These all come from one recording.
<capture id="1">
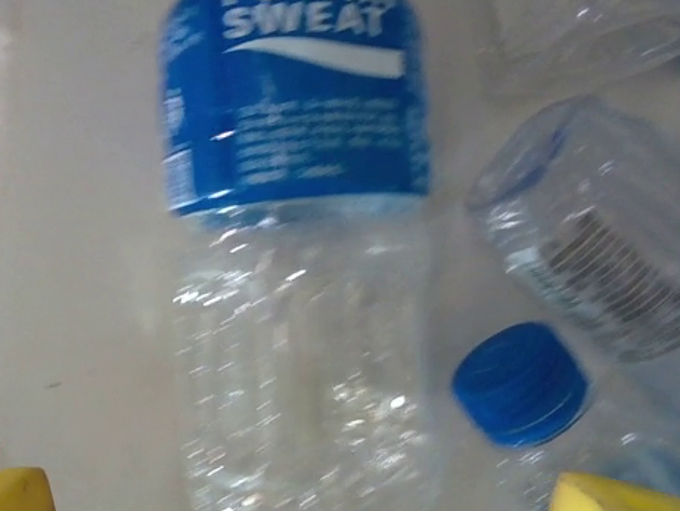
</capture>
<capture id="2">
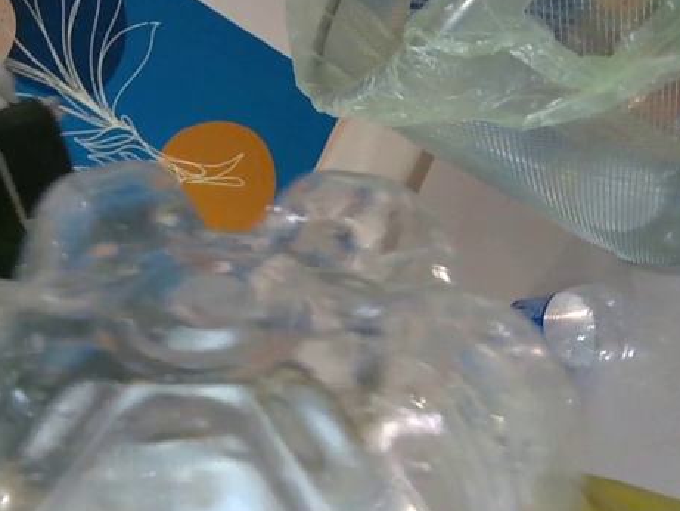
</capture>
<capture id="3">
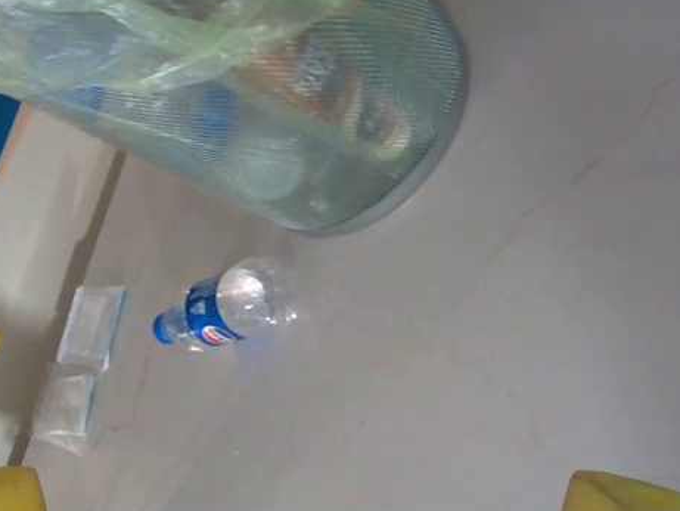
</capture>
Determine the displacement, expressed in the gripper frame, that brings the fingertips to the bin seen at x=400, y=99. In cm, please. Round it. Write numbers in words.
right by six centimetres; up by one centimetre; forward by thirty-two centimetres
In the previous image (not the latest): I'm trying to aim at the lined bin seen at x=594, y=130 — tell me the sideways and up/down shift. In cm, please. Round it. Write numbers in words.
right by fifteen centimetres; up by one centimetre
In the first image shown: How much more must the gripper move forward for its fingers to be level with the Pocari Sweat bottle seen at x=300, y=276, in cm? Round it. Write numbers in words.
nine centimetres
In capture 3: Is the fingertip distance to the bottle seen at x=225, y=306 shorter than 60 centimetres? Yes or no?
yes
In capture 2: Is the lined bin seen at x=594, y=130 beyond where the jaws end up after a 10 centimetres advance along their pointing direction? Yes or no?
yes
